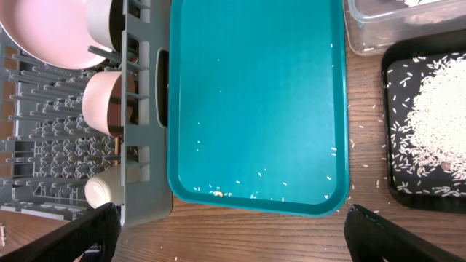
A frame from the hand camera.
how far is the black tray at (447, 43) off the gripper line vertically in the hand cam
Answer in cm. Answer in JSON. Count up as positive.
Answer: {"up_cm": 5.1}
Is the teal tray at (258, 109) still farther away than 20 centimetres along the line the tool tip is pointing? Answer in JSON.
Answer: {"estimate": true}
Is the pointing axis of your fingers within 4.3 centimetres of the teal tray at (258, 109)? Answer in JSON.
Answer: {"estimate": false}
Determine the axial distance between the fingertips and the black tray at (447, 43). Answer in cm. Answer in JSON.
Answer: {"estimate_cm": 20.7}
What's the left-right separation from the fingertips to the black tray at (447, 43)? Answer in cm. Answer in JSON. Count right as positive.
Answer: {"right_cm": 23.9}
